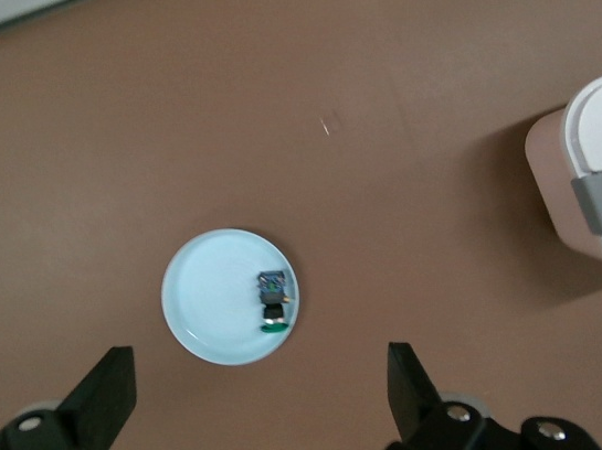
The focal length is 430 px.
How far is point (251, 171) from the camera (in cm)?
59.3
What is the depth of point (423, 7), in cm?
58.7
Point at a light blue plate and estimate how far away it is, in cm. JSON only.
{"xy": [212, 307], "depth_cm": 59.3}
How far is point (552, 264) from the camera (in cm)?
58.3
